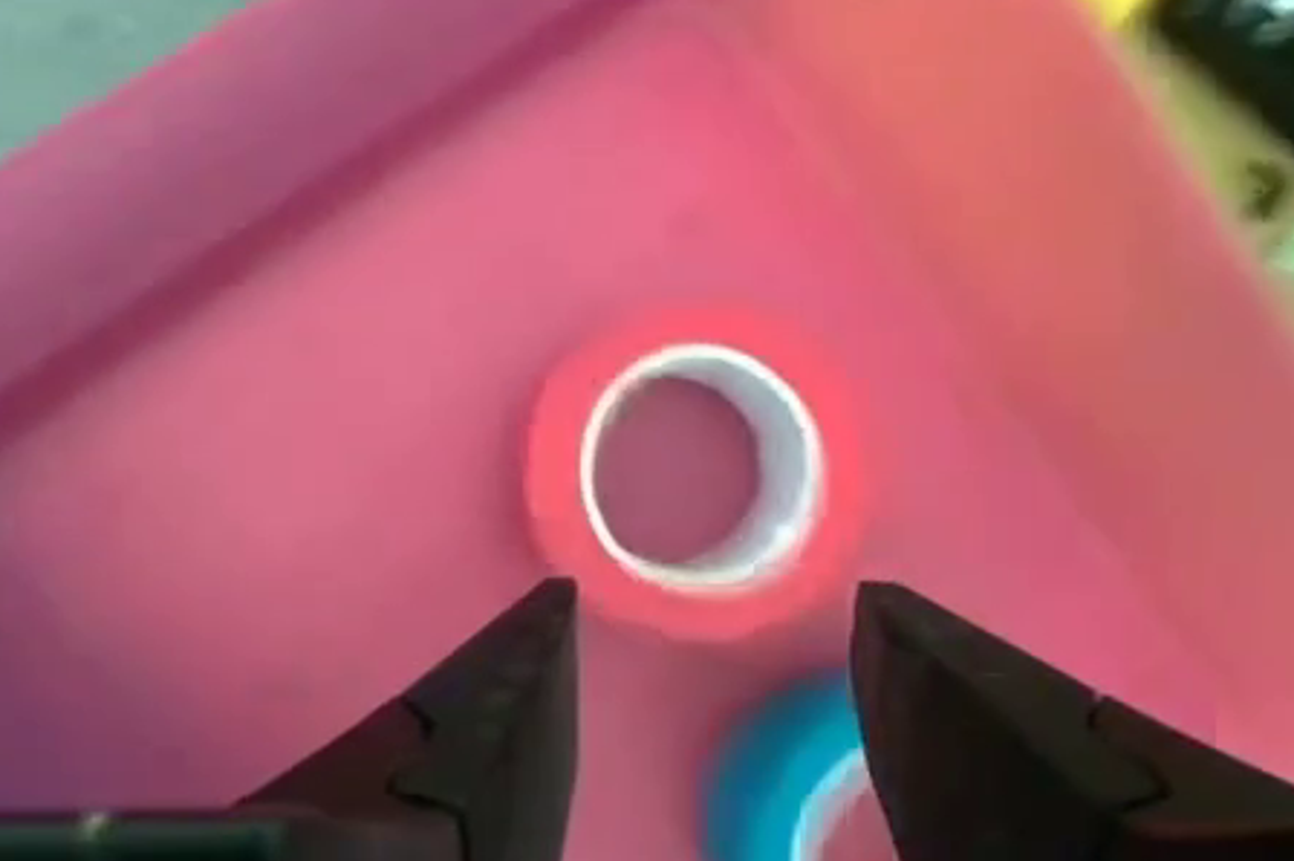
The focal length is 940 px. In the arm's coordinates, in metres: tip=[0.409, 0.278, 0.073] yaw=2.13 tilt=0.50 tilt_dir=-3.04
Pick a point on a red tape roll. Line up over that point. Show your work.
Red tape roll: at (683, 483)
Where the gripper would land: (618, 588)
Offset right in the image: about 0.018 m
Offset up in the image: about 0.019 m
Image right, in the arm's axes = (cos(yaw), sin(yaw)) = (cos(2.13), sin(2.13)) = (-0.531, 0.848)
Image up, in the arm's axes = (-sin(yaw), cos(yaw)) = (-0.848, -0.531)
Move = offset right * image right + offset up * image up = 0.018 * (-0.531, 0.848) + 0.019 * (-0.848, -0.531) = (-0.026, 0.005) m
Goal = tip + move = (0.409, 0.278) + (-0.026, 0.005) = (0.383, 0.283) m
Distance to move = sqrt((-0.026)^2 + 0.005^2) = 0.026 m
Lined up to begin with (within 0.02 m)? 0.026 >= 0.02, so no
